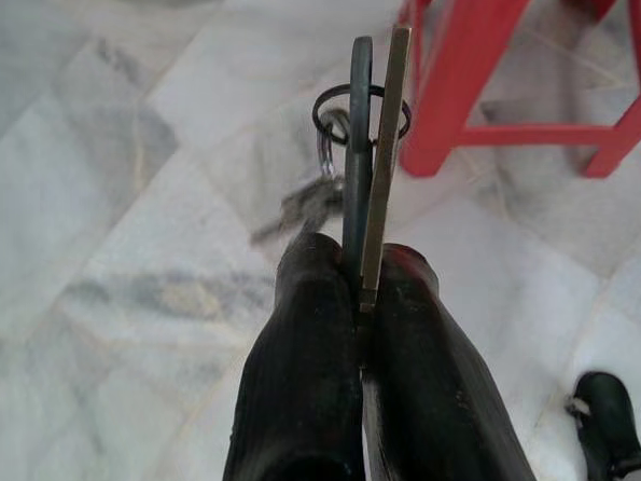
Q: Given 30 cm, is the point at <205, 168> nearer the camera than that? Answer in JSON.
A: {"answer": false}
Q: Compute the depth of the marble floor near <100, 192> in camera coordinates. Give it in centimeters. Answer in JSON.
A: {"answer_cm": 79.2}
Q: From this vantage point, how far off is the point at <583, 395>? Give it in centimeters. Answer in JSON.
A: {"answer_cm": 59.3}
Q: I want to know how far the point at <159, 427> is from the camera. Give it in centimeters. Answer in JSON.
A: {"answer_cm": 67.0}
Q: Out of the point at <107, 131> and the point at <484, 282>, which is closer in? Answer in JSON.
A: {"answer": "point at <484, 282>"}
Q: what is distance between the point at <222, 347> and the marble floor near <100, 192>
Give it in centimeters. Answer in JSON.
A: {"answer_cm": 36.8}
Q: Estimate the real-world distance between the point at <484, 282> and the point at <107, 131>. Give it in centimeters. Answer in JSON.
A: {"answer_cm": 71.7}
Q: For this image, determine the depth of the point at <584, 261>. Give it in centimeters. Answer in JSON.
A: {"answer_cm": 65.0}
